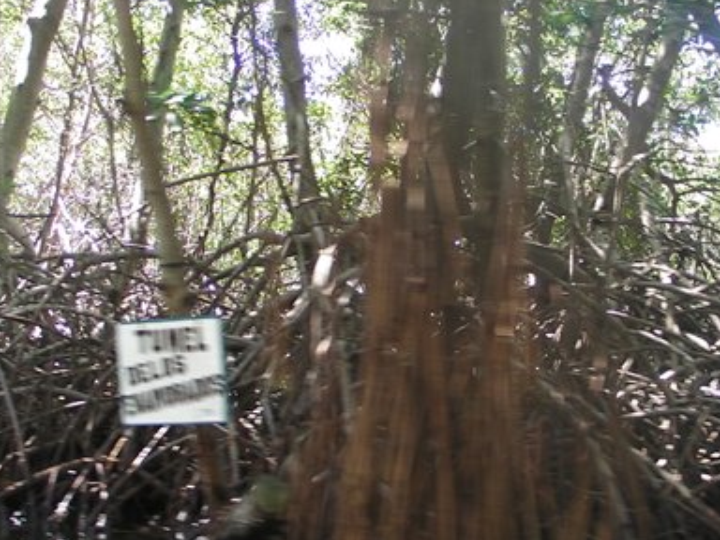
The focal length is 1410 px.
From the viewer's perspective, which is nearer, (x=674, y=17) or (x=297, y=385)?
(x=297, y=385)

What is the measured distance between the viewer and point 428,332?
316 centimetres

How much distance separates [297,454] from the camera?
3.84 metres

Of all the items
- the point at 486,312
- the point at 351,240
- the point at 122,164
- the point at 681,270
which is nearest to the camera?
the point at 486,312

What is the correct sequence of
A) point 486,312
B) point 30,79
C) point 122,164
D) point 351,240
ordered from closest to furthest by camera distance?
point 486,312
point 351,240
point 30,79
point 122,164

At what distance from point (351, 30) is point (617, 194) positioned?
1774 mm

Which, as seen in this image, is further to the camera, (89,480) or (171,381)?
(89,480)

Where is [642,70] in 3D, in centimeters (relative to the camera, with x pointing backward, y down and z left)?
(-685, -97, -137)

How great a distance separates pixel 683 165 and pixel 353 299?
4.88 meters

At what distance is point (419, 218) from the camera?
10.4 ft

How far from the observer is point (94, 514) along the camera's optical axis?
5.67 m

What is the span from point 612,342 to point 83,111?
1081 centimetres

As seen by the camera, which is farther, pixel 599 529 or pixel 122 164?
pixel 122 164

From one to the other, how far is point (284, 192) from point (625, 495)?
1.61 m

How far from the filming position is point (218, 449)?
16.0 ft

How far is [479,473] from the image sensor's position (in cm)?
318

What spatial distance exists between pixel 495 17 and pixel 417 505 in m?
1.16

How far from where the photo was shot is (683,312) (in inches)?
241

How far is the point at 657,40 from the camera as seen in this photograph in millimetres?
7066

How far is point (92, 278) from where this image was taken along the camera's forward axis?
645 centimetres

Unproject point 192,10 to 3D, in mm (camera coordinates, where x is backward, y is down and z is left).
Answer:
(-6891, -1256, 811)

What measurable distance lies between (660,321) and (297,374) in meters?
2.52

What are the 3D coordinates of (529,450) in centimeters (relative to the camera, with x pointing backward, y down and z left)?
(-343, 44, -42)
